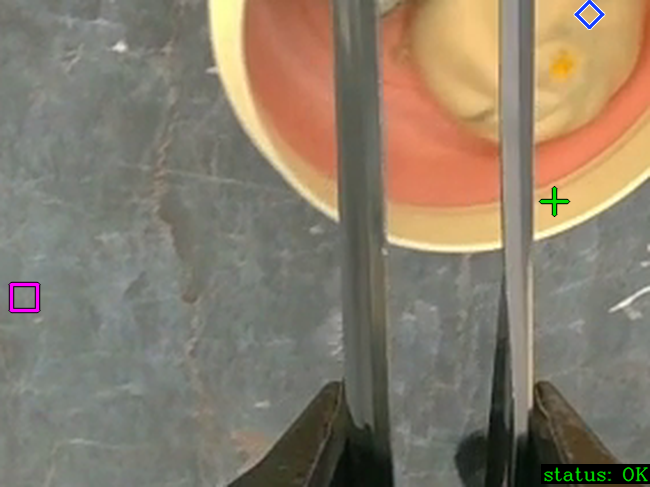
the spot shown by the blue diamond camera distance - 0.23 m
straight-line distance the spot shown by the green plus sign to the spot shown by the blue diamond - 0.05 m
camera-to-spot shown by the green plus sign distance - 0.24 m
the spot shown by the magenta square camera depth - 0.30 m
